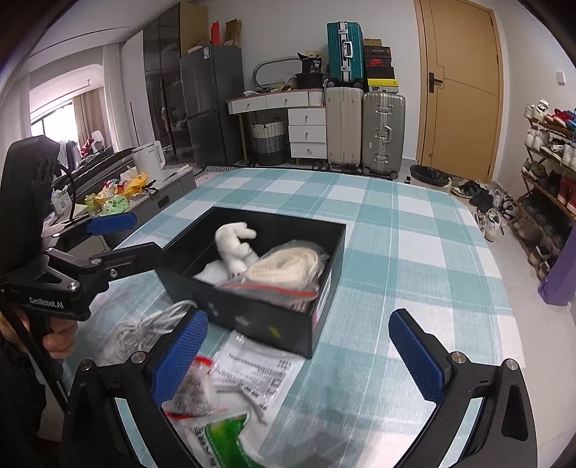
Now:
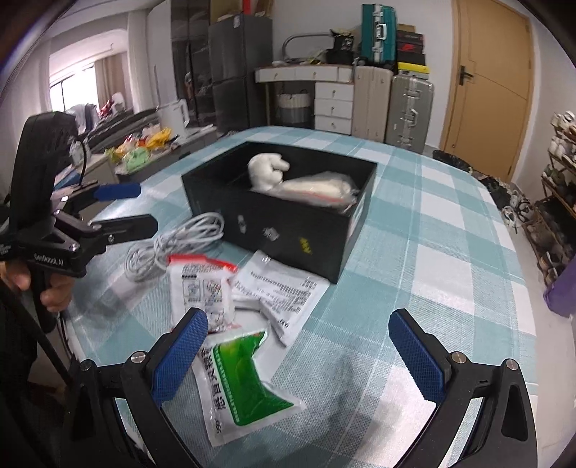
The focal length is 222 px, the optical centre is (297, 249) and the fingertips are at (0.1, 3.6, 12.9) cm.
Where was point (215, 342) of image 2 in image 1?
[205, 423]
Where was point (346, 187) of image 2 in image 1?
[311, 262]
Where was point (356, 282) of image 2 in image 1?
[331, 354]
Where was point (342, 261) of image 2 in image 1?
[313, 340]
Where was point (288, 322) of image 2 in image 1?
[266, 405]
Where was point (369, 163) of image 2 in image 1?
[337, 224]
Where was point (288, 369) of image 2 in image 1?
[273, 442]
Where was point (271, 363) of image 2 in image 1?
[257, 438]
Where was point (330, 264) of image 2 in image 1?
[302, 345]
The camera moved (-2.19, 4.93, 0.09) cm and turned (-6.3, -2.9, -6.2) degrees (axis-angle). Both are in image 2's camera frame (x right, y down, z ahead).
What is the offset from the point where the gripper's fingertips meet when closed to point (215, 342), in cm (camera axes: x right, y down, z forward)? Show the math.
Same point in image 1: (205, 423)
Lens distortion: too large to triangulate
Estimated depth ≈ 14.1 cm
Right of the camera ≈ -5.9 cm
Down from the camera ≈ 6.7 cm
Offset = (right, down, depth) − fingertips = (-5.9, 6.7, 14.1) − (0.1, 3.6, 12.9) = (-6.0, 3.1, 1.2) cm
Would closing now pinch that exact spot? no
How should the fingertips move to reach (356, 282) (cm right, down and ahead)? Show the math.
Same point in image 1: (331, 354)
Lens distortion: too large to triangulate
Estimated depth ≈ 19.3 cm
Right of the camera ≈ 5.3 cm
Down from the camera ≈ 3.0 cm
Offset = (right, down, depth) − fingertips = (5.3, 3.0, 19.3) − (0.1, 3.6, 12.9) = (5.2, -0.6, 6.4) cm
Would closing now pinch that exact spot? no
